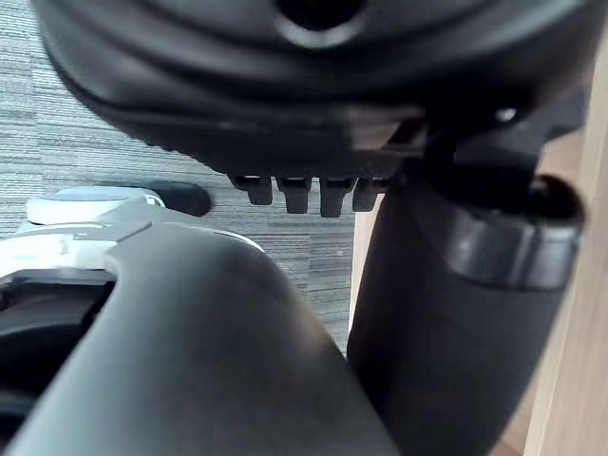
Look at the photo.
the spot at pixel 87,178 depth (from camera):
19.2 inches
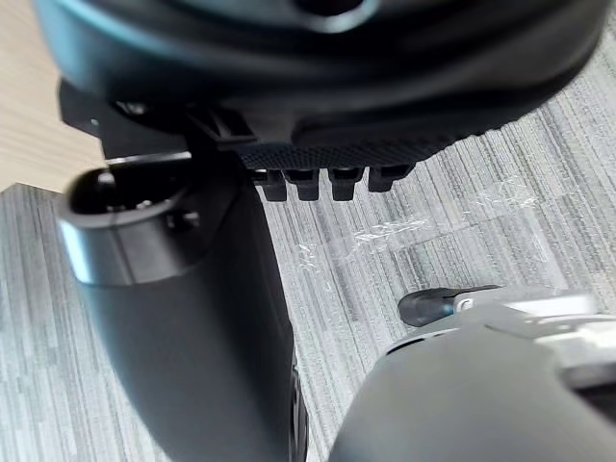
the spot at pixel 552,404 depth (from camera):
4.0 inches
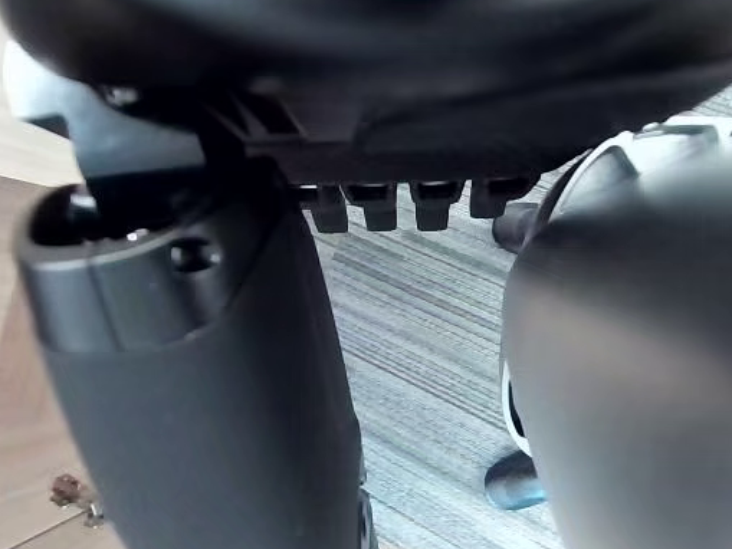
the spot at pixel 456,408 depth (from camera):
23.7 inches
